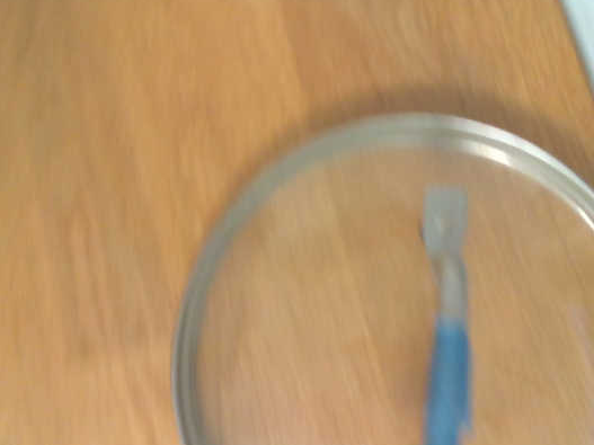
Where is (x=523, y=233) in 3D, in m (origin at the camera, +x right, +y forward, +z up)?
(0.078, 0.236, -0.004)

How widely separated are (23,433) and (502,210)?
179 mm

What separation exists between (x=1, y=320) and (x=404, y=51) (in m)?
0.170

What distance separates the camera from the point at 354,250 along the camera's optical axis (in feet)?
0.781

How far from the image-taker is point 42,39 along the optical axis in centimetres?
25.4

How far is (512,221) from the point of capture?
237 mm

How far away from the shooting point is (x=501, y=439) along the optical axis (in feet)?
0.745

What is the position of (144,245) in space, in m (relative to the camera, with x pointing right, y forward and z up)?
(-0.053, 0.239, -0.008)

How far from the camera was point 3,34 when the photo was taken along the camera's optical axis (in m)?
0.255

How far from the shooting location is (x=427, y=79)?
0.808 feet

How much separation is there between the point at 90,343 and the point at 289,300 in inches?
2.71

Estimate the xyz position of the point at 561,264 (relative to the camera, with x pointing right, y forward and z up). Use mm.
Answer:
(90, 234, -14)

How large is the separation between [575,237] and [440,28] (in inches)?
3.47

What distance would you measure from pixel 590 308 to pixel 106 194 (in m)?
0.171

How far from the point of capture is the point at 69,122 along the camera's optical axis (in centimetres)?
24.8

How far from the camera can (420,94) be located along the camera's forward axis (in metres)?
0.245

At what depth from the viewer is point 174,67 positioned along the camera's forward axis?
25.0cm

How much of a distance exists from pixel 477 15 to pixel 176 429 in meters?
0.180
